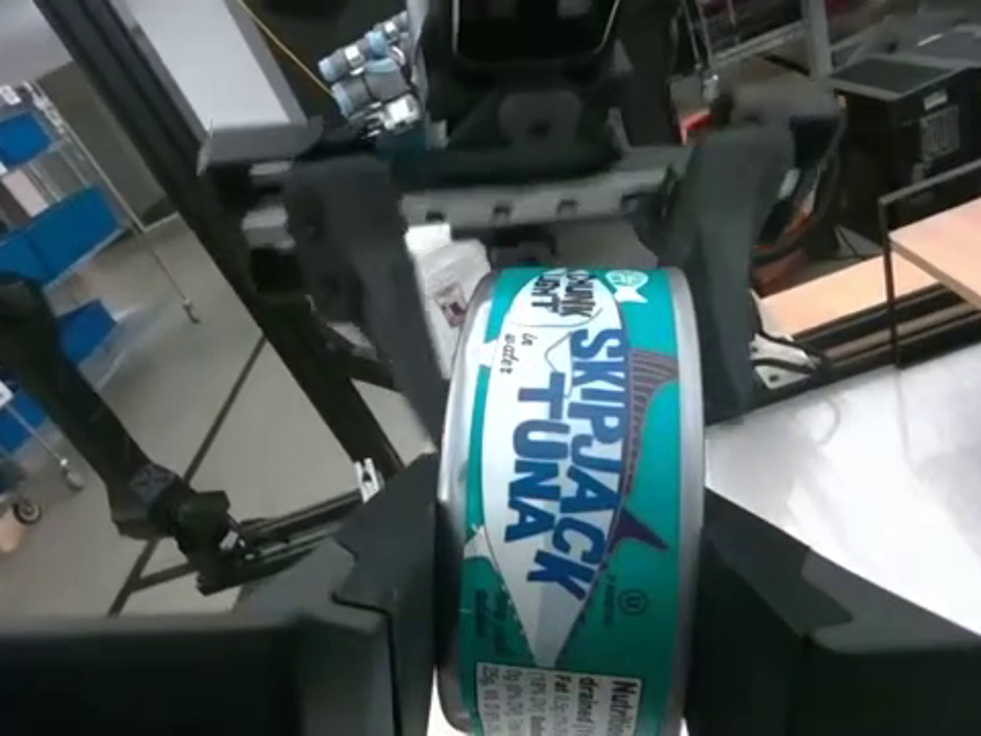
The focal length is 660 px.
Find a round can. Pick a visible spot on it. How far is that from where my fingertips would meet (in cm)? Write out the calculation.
Where the fingertips would meet: at (556, 483), depth ≈ 10.9 cm
Round can: at (575, 418), depth ≈ 8.3 cm
Ahead = object depth - fingertip depth = 8.3 - 10.9 = -2.6 cm
Right of the fingertips ≈ 0.0 cm
Down from the fingertips ≈ -1.3 cm
Straight-line distance = √(ahead² + right² + down²) = √((-2.6)² + 0.0² + (-1.3)²) = 2.9 cm
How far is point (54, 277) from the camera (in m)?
3.642
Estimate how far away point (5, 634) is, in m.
0.034
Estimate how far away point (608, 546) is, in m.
0.079
